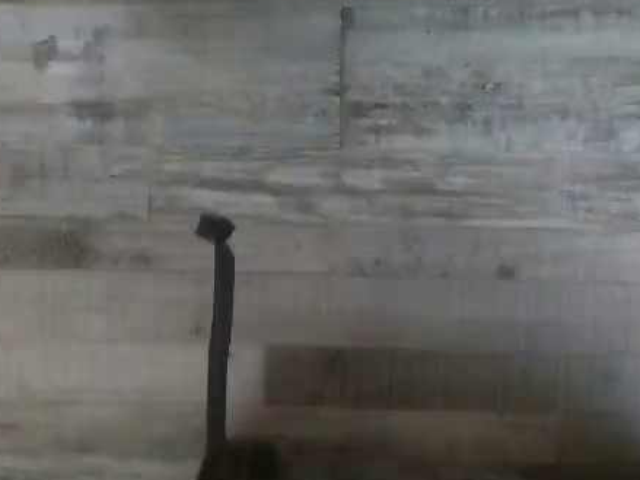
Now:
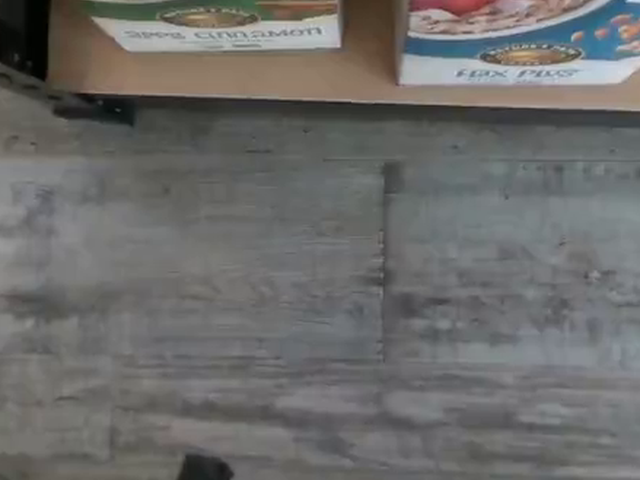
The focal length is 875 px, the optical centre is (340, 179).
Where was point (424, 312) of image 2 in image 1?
[369, 114]
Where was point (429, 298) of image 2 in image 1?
[372, 104]
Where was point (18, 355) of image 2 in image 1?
[81, 146]
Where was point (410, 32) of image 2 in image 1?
out of view
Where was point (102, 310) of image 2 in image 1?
[140, 114]
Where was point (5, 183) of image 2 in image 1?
[68, 23]
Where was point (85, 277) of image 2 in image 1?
[127, 91]
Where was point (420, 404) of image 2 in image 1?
[366, 178]
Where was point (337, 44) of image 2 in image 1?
out of view
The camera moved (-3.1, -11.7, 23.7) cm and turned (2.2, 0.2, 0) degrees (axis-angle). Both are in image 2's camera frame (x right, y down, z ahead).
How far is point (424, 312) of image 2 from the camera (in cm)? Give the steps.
Match in image 1: (369, 114)
Lens distortion: small
With the camera's turn undone = (369, 114) rotated by (-2.2, -0.2, 0) degrees = (366, 148)
Shift in y = 148 - 312 = -164 px
Pixels from centre = 148 - 179 = -31 px
Depth = (focal length × move down - pixels from centre × move ahead) / shift = (875 × (-11.7) - (-31) × 23.7) / (-164) = (-10237.5 - (-734.7)) / (-164) = -9502.8 / (-164) = 57.9 cm
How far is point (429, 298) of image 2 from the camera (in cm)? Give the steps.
Match in image 1: (372, 104)
Lens distortion: small
With the camera's turn undone = (372, 104) rotated by (-2.2, -0.2, 0) degrees = (369, 138)
Shift in y = 138 - 298 = -160 px
Pixels from centre = 138 - 179 = -41 px
Depth = (focal length × move down - pixels from centre × move ahead) / shift = (875 × (-11.7) - (-41) × 23.7) / (-160) = (-10237.5 - (-971.7)) / (-160) = -9265.8 / (-160) = 57.9 cm
